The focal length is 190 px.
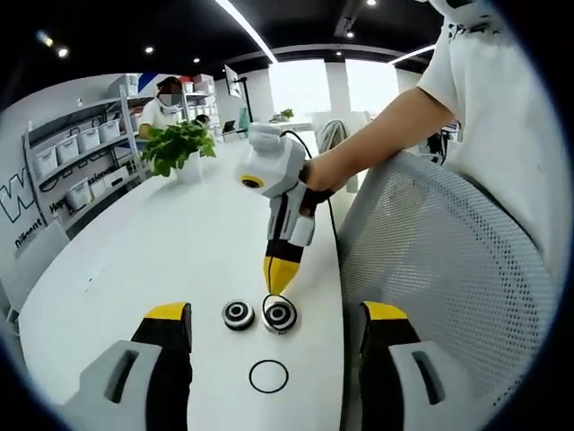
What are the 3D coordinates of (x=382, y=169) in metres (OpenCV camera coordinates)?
(0.158, -0.079, 0.267)

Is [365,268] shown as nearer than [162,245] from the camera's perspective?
Yes

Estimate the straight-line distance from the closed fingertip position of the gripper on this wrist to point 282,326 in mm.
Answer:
109

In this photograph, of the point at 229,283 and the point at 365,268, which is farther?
the point at 229,283

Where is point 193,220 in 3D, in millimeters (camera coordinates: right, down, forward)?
(-244, 4, 477)

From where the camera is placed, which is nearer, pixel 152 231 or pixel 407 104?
pixel 407 104

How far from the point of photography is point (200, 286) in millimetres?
283

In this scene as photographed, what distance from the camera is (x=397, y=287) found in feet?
0.60

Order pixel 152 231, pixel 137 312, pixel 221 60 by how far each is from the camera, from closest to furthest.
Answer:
pixel 137 312
pixel 152 231
pixel 221 60

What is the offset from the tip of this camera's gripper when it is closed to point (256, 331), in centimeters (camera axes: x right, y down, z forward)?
(-3.7, 8.6, 9.6)

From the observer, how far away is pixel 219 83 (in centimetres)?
452.6

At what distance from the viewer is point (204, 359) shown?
17.5 centimetres

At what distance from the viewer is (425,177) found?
0.19m

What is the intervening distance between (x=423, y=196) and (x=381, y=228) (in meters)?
0.08

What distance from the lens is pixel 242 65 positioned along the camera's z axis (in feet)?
13.78

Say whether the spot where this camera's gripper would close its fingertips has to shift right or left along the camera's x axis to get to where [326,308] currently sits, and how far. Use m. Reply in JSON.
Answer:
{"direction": "right", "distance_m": 0.054}

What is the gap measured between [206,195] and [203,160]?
2.310 feet

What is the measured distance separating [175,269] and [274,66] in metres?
5.92

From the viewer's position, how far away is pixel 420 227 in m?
0.18

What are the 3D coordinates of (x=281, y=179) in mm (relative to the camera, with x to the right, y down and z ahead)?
(-2, -43, 204)

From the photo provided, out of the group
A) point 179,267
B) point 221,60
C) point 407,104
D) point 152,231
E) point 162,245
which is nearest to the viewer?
point 407,104

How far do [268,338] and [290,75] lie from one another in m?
5.88

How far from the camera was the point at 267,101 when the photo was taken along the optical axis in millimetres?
4819

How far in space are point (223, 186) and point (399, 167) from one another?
0.58 m

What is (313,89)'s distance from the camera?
4447mm

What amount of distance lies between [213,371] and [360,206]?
332 millimetres

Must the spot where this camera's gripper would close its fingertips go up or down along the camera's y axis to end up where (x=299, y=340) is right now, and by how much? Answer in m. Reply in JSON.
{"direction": "down", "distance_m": 0.089}
